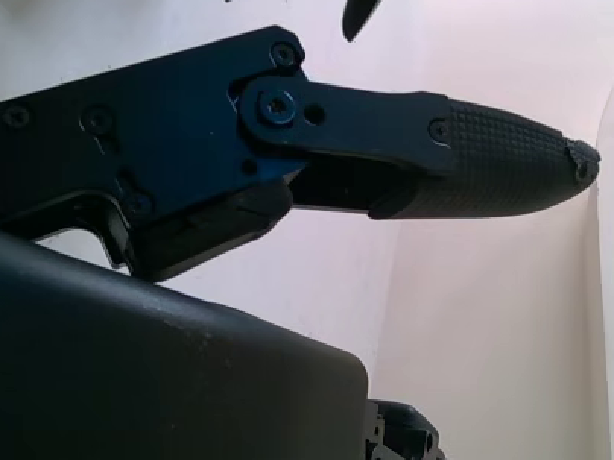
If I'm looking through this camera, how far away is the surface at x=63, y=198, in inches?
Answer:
About 3.0 inches.
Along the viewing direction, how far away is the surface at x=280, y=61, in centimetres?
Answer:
About 9.1 centimetres.
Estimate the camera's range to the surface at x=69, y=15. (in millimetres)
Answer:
About 209 millimetres.
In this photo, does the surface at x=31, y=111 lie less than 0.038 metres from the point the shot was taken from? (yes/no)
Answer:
No.
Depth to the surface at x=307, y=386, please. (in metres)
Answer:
About 0.084 metres.
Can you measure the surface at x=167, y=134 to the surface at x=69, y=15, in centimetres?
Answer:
About 15.6 centimetres.
